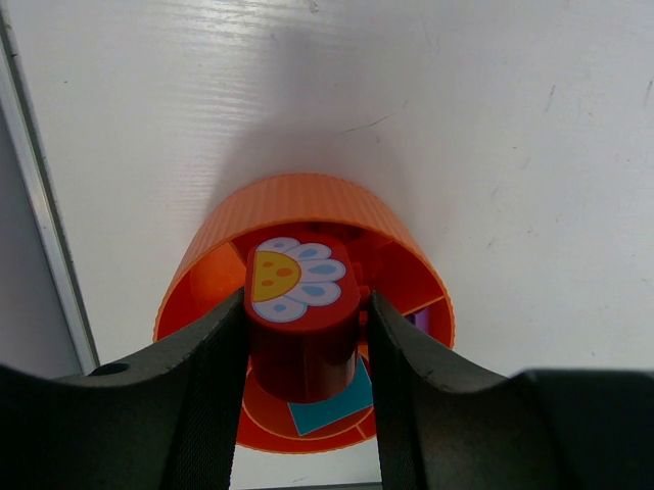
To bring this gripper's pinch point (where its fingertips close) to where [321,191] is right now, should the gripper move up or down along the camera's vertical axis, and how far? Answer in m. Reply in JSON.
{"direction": "up", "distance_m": 0.047}

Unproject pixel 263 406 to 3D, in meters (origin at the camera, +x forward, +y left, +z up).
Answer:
(0.190, 0.030, -0.076)

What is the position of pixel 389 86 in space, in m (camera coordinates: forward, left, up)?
(0.233, -0.038, 0.094)

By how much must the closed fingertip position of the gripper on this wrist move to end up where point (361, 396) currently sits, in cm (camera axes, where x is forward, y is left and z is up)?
(1.8, -2.1, -4.5)

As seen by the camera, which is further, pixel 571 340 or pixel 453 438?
pixel 571 340

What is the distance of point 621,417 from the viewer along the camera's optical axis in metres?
0.03

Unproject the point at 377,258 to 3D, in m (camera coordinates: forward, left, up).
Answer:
(0.237, -0.031, -0.007)

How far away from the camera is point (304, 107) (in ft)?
0.77

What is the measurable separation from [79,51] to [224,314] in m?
0.19

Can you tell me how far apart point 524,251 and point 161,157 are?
258 mm

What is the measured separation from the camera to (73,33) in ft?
0.68

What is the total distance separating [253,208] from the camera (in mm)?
190

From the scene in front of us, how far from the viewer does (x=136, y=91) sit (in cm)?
22.2

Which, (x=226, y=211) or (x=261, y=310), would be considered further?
(x=226, y=211)

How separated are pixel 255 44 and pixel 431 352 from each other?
19.6 cm

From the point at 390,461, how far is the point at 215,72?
0.691ft

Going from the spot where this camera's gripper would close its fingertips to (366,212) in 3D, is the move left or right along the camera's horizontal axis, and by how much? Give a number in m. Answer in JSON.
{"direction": "right", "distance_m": 0.026}

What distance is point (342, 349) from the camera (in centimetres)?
13.0

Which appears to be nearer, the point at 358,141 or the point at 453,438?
the point at 453,438

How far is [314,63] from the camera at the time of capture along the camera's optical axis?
22.4 centimetres

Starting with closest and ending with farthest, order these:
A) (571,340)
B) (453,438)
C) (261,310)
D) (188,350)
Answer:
(453,438), (188,350), (261,310), (571,340)

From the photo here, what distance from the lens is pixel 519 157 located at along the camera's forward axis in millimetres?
260

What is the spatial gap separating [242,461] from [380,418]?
32.4cm

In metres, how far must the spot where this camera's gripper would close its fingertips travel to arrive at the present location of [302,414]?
0.06

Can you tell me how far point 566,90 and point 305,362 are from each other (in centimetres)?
23.4

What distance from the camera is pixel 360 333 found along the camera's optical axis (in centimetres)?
13.8

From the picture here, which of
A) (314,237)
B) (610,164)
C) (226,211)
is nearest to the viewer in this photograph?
(314,237)
